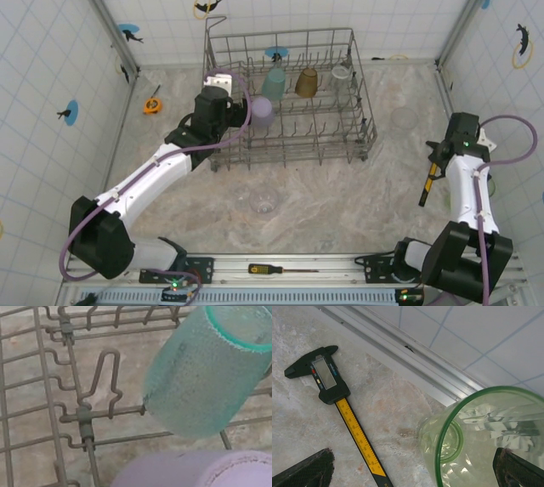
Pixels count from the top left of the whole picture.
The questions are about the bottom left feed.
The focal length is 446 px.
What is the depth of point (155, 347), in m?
0.47
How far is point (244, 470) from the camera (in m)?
0.19
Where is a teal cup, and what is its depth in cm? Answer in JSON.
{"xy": [212, 362], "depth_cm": 28.3}
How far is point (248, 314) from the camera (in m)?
0.29
